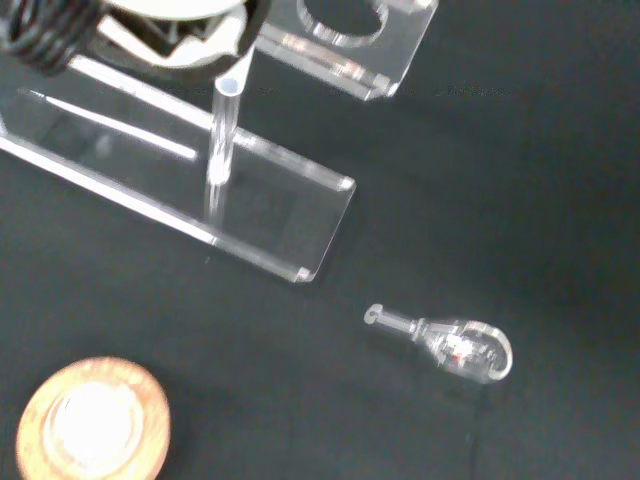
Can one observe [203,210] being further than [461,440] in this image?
Yes

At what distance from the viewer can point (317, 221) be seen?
46.9cm

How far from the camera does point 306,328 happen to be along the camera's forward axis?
425mm

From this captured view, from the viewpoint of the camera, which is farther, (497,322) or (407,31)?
(497,322)

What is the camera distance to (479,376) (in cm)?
43.2

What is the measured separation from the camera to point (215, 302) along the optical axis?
420 millimetres

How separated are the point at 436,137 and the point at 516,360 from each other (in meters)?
0.205

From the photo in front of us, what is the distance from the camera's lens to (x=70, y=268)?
1.345 feet

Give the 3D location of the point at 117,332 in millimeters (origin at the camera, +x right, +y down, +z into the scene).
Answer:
(-132, 59, 395)

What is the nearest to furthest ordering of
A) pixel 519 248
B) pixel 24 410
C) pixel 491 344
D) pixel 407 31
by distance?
pixel 407 31, pixel 24 410, pixel 491 344, pixel 519 248

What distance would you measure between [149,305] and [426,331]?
0.636 feet

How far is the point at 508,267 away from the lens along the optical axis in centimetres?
48.7

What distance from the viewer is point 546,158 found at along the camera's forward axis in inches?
21.87

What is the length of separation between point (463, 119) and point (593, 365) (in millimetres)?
238

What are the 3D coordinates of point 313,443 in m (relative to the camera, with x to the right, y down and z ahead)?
(-0.006, 0.128, 0.388)

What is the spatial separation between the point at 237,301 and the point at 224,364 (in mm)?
46

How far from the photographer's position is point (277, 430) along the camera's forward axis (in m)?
0.387

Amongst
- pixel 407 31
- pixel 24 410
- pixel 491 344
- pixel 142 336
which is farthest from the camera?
pixel 491 344

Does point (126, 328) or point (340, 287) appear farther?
point (340, 287)

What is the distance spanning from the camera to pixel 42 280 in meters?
0.402

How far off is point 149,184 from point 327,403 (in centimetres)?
20.5

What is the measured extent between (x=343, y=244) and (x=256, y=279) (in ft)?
0.243

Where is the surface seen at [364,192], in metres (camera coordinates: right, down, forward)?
(0.034, -0.039, 0.493)
